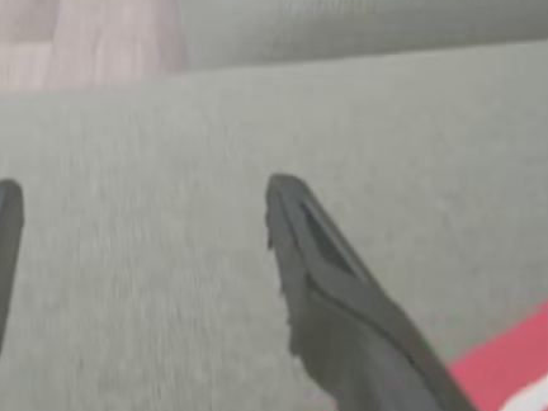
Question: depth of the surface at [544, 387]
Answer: ~20.5 centimetres.

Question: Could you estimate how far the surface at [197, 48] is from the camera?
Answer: ~77.3 centimetres.

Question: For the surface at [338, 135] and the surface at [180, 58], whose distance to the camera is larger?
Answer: The surface at [180, 58].

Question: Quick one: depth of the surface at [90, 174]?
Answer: ~29.5 centimetres.

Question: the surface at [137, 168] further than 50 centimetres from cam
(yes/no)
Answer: No.

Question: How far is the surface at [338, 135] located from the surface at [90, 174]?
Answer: ~12.7 centimetres.

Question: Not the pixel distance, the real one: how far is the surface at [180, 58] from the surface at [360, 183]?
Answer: ~90.0 centimetres.

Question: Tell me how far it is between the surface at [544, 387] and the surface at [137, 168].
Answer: ~18.7 centimetres.

